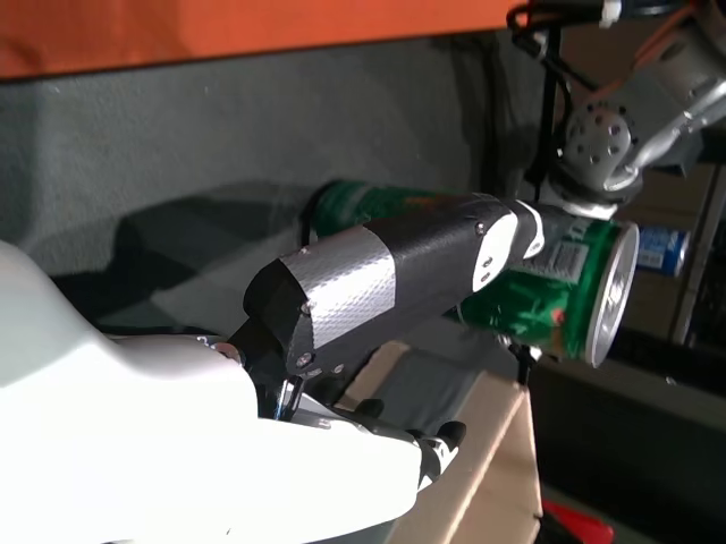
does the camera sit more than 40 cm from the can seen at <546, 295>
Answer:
No
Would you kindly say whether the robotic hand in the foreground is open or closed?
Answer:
The hand looks at least partly open, with its fingers spread apart.
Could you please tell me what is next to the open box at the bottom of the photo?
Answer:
A white and black robotic hand is next to the open box.
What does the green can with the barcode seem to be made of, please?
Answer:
It seems to be made of metal, probably aluminium.
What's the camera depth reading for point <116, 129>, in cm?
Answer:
14.0
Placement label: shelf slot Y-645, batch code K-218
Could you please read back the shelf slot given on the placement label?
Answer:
Y-645
